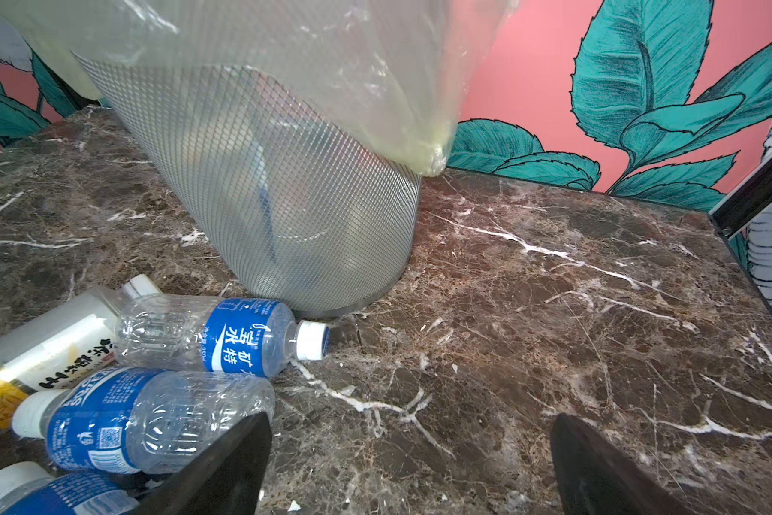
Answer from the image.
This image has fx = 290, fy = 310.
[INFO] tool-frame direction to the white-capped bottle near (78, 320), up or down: down
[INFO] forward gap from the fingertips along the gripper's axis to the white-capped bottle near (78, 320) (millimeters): 131
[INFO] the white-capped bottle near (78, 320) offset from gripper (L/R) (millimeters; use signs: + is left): +265
